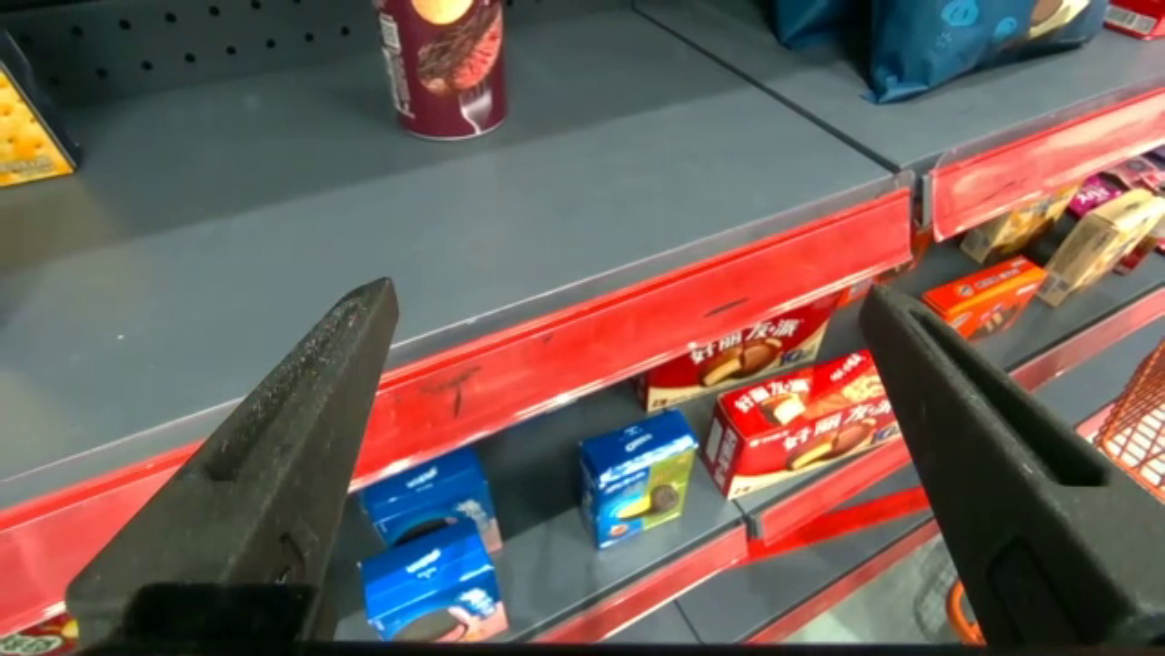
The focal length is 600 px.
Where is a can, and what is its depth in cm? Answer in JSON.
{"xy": [441, 62], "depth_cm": 28.6}
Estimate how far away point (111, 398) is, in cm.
20.5
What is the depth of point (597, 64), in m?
0.39
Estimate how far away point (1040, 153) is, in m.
0.34
